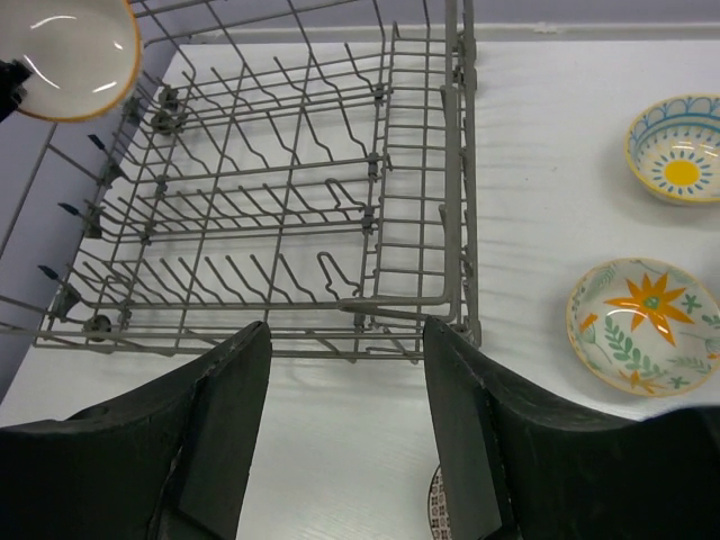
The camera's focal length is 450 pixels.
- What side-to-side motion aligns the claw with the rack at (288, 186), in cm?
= left 8.5
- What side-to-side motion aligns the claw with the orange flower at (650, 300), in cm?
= right 27.7
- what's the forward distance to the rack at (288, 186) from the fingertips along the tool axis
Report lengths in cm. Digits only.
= 35.9
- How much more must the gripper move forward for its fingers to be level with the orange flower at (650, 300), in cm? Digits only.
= 16.3
